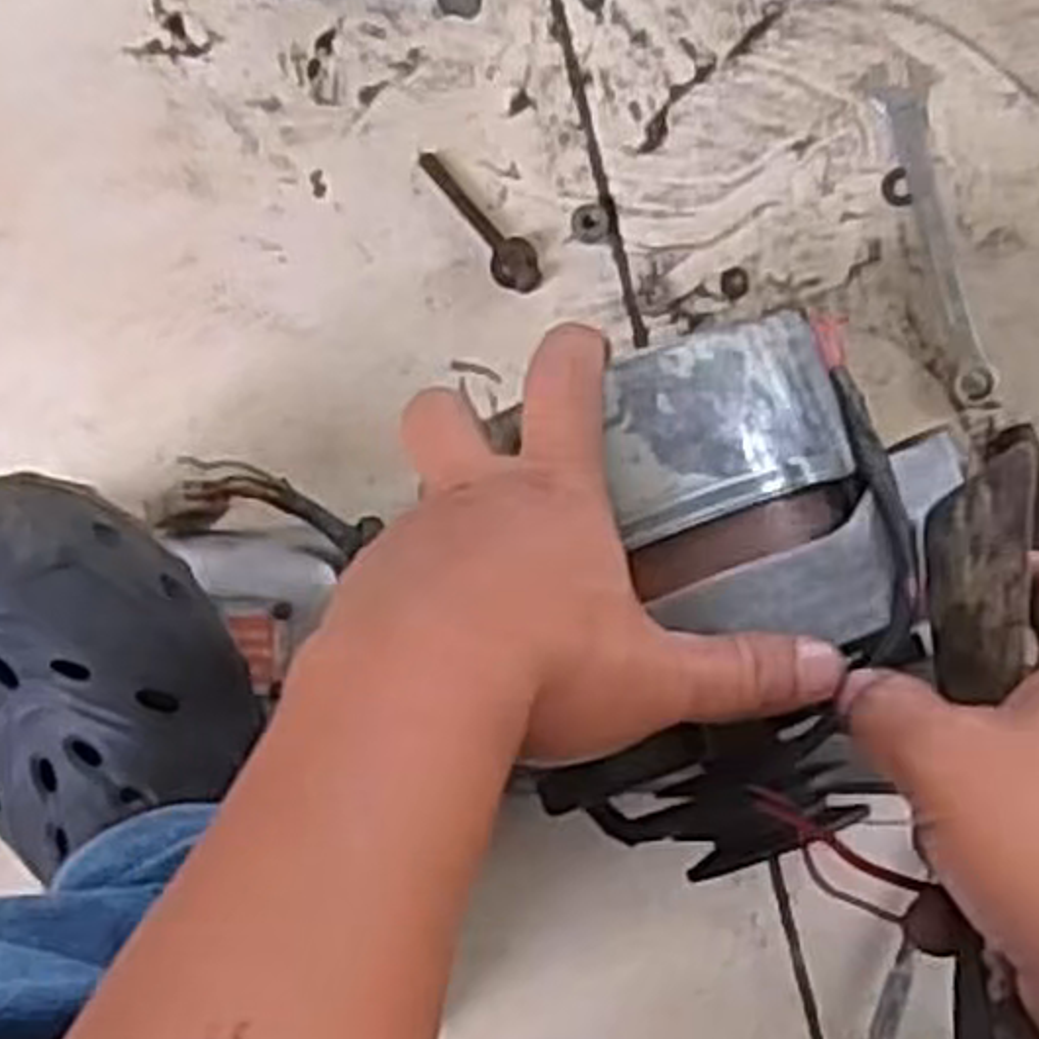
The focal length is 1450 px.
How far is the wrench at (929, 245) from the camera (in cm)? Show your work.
Opposite edges: (895, 80), (979, 425)
Actual span across the view: about 15.6 cm
Span in pixels = sqrt((979 - 895)^2 + (425 - 80)^2) = 355 px
Distance from the camera = focal length * actual span / span in pixels = 1450 * 15.6 / 355 = 63.7 cm
